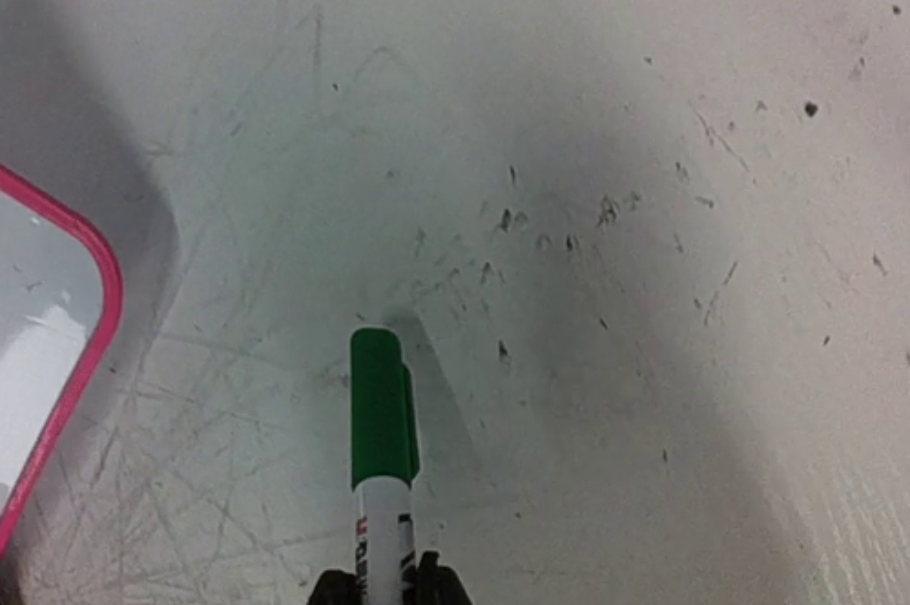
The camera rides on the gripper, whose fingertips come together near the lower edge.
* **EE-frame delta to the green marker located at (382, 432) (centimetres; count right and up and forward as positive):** [-0.3, 1.3, 2.8]
